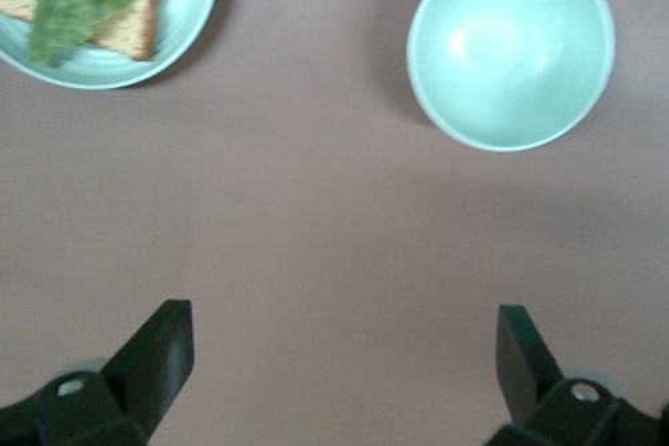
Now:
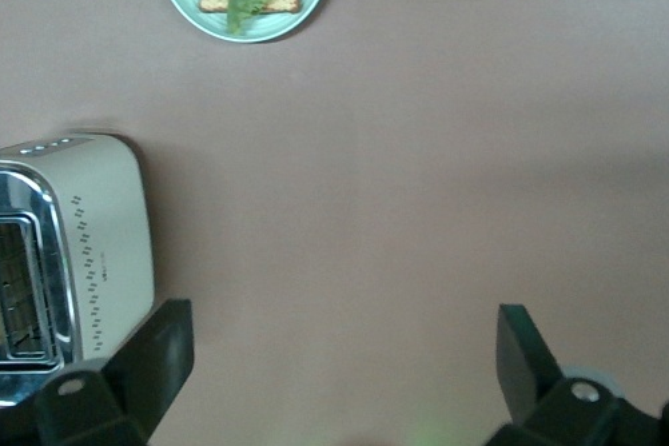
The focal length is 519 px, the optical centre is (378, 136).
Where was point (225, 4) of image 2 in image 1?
[31, 15]
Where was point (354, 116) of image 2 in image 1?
[194, 225]
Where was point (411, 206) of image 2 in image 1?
[242, 360]
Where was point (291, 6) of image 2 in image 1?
[136, 52]
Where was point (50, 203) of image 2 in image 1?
out of view
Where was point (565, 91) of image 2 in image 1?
[491, 281]
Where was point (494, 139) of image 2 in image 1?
[378, 312]
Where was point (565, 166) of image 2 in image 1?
[459, 371]
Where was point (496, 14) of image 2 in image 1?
[433, 153]
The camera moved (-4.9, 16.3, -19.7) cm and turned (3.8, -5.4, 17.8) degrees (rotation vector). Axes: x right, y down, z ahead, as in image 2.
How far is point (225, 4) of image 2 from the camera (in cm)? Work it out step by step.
Match in image 1: (31, 15)
Lens distortion: small
Corrected for the turn = (31, 15) rotated by (-3.8, 5.4, -17.8) degrees = (86, 153)
Shift in y = 153 - 4 = 149 px
Pixels from centre = 153 - 136 = 17 px
Depth = (focal length * move down - pixels from centre * move ahead) / shift = (519 * 16.3 - 17 * (-19.7)) / 149 = (8459.7 - (-334.9)) / 149 = 8794.6 / 149 = 59.0 cm
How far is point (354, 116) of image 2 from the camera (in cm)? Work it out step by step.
Match in image 1: (194, 225)
Lens distortion: small
Corrected for the turn = (194, 225) rotated by (-3.8, 5.4, -17.8) degrees = (285, 302)
Shift in y = 302 - 116 = 186 px
Pixels from centre = 302 - 136 = 166 px
Depth = (focal length * move down - pixels from centre * move ahead) / shift = (519 * 16.3 - 166 * (-19.7)) / 186 = (8459.7 - (-3270.2)) / 186 = 11729.9 / 186 = 63.1 cm
